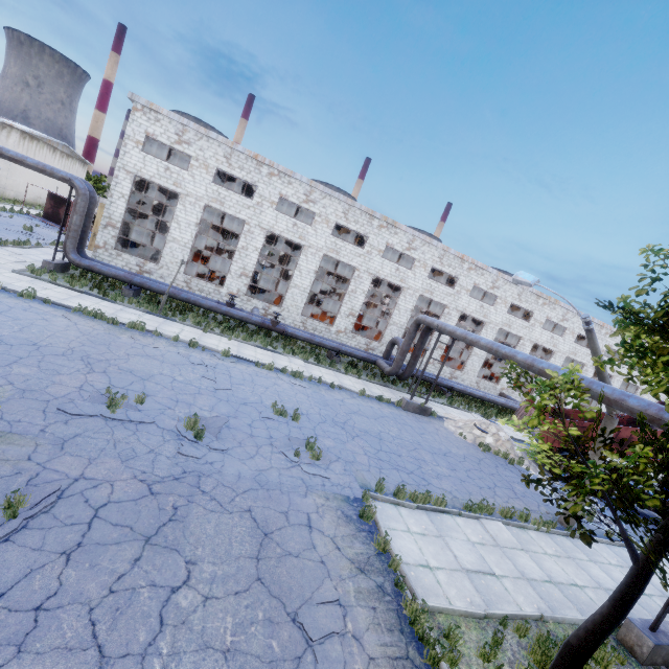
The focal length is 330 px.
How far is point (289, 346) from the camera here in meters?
23.0

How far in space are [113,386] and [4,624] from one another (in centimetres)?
671

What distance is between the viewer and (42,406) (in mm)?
7918

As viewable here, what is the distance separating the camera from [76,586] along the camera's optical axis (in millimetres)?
4672

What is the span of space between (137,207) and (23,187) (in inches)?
1035

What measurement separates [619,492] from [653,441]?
7.66 feet

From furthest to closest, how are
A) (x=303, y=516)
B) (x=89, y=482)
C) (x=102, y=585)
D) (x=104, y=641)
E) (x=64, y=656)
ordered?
(x=303, y=516)
(x=89, y=482)
(x=102, y=585)
(x=104, y=641)
(x=64, y=656)

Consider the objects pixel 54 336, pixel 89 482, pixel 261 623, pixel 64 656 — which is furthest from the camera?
pixel 54 336

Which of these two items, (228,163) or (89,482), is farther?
(228,163)

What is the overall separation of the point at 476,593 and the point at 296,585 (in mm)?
4321

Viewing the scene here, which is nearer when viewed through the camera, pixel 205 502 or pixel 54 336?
pixel 205 502

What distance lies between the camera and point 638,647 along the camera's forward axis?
7.40 m

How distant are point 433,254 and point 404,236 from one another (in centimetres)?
306

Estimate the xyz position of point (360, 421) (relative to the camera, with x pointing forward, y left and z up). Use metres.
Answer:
(14.66, -1.12, -3.83)

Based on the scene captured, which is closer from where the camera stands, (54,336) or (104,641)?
(104,641)

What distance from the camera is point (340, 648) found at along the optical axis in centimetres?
519

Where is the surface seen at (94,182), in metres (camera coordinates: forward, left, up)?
(67.50, 48.41, 30.69)

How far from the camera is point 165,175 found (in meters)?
22.2

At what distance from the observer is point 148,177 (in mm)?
22016

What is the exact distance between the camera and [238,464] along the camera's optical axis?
8.62 m

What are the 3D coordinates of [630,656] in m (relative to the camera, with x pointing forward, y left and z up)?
(7.40, -6.55, -7.13)

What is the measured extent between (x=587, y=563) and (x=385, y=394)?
11646mm

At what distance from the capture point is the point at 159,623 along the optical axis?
182 inches
